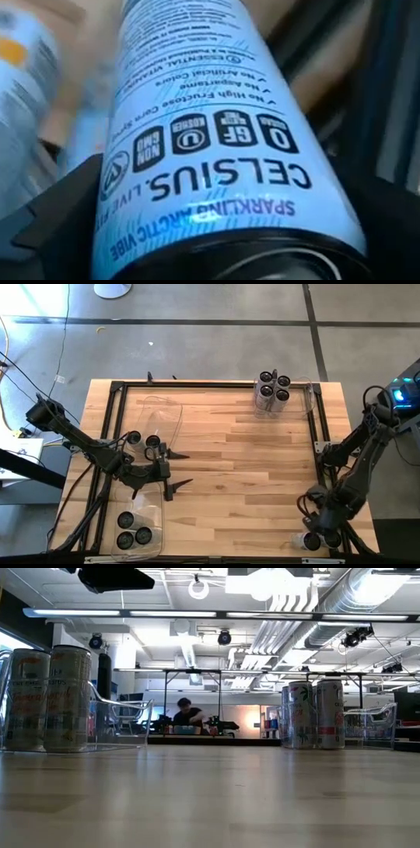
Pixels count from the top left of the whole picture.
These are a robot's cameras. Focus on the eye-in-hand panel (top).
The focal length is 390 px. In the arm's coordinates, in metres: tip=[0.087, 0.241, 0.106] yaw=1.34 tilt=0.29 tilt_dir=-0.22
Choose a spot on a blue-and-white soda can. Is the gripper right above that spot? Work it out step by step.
Blue-and-white soda can: at (202, 127)
Where the gripper would land: (200, 1)
Offset right in the image ≈ -0.006 m
Offset up in the image ≈ 0.031 m, after correcting for the viewing angle (in raw pixels, the point is below the landing spot)
Image right, in the arm's axes = (cos(yaw), sin(yaw)) = (cos(1.34), sin(1.34)) = (0.229, 0.973)
Image up, in the arm's axes = (-sin(yaw), cos(yaw)) = (-0.973, 0.229)
Move = offset right × image right + offset up × image up = -0.006 × (0.229, 0.973) + 0.031 × (-0.973, 0.229) = (-0.032, 0.001) m
New position = tip + move = (0.087, 0.241) + (-0.032, 0.001) = (0.055, 0.242) m
Distance to move = √((-0.032)² + 0.001²) = 0.032 m
Lined up (within 0.02 m)? 0.032 ≥ 0.02, so no
